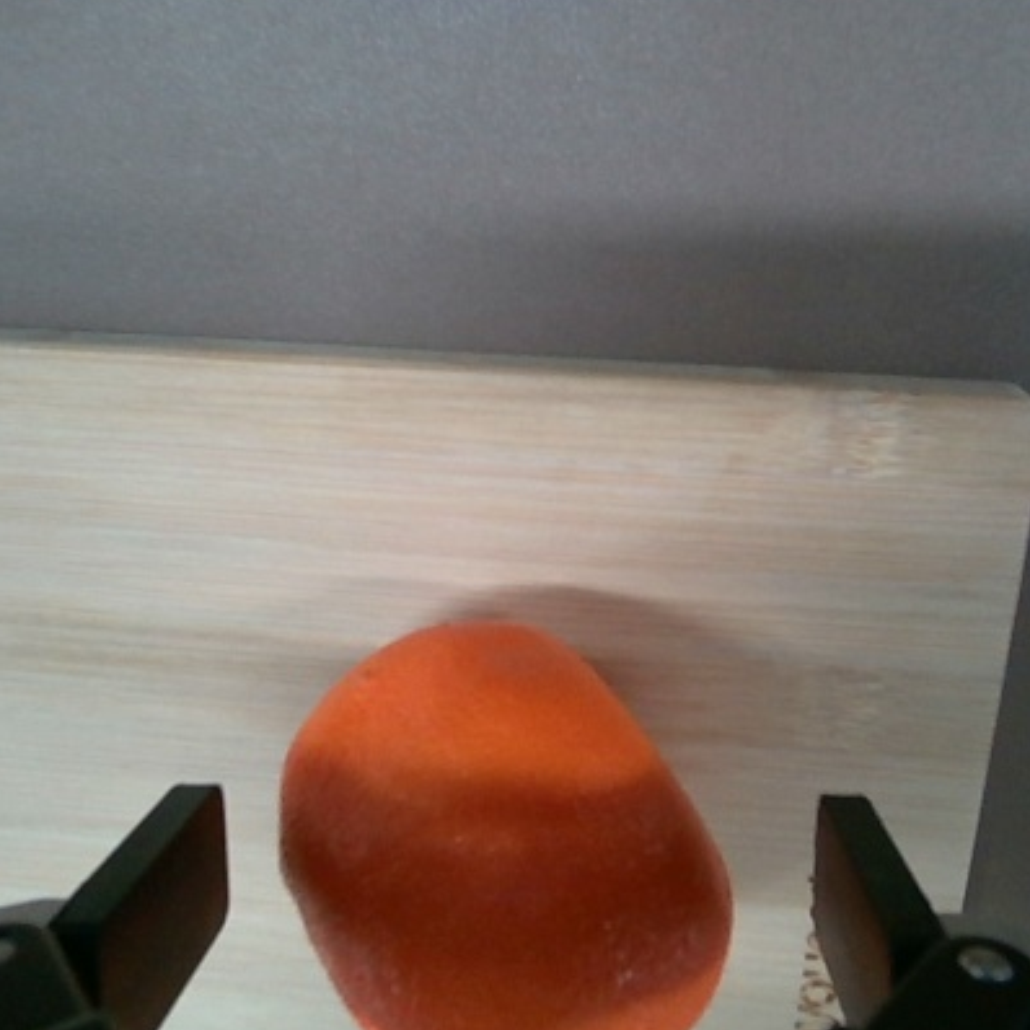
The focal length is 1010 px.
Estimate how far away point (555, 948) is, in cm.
13.4
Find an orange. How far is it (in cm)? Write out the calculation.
Location: (505, 873)
Edges: (329, 971), (666, 769)
Size in the image = sqrt((666 - 329)**2 + (971 - 769)**2) = 393 px
Real size ~ 5.7 cm
Depth = focal length * real size / size in the image = 1010 * 5.7 / 393 = 14.6 cm
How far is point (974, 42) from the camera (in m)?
0.17
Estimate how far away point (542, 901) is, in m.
0.14
